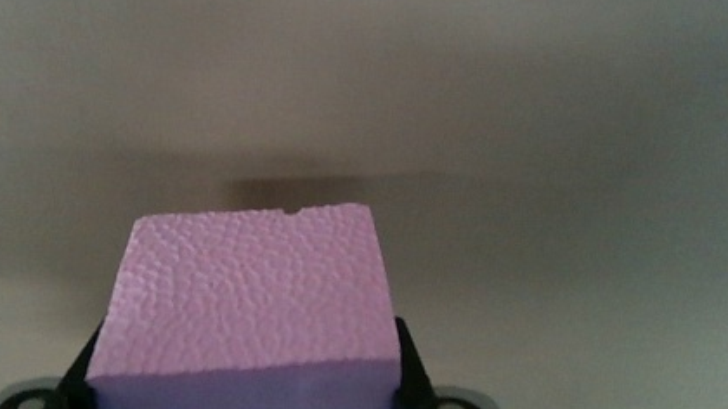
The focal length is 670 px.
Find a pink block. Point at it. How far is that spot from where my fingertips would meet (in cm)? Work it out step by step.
Where the fingertips would meet: at (256, 367), depth ≈ 16.4 cm
Pink block: at (245, 370), depth ≈ 11.8 cm
Ahead = object depth - fingertip depth = 11.8 - 16.4 = -4.6 cm
Right of the fingertips ≈ 0.1 cm
Down from the fingertips ≈ -1.7 cm
Total distance = √(ahead² + right² + down²) = √((-4.6)² + 0.1² + (-1.7)²) = 4.9 cm
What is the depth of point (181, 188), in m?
0.198
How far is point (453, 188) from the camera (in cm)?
20.0
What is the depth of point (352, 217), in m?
0.161
